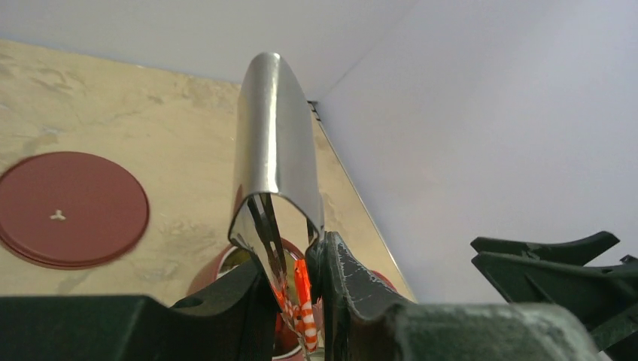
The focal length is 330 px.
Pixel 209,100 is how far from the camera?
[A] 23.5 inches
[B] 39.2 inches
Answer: [A]
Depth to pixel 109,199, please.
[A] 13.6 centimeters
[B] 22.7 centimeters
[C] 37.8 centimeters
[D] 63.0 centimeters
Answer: [C]
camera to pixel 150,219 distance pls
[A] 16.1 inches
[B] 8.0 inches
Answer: [A]
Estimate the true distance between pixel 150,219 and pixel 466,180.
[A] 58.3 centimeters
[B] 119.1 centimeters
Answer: [A]
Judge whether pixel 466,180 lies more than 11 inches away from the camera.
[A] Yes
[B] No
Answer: [A]
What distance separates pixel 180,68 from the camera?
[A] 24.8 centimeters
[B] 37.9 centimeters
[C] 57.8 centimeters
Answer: [C]
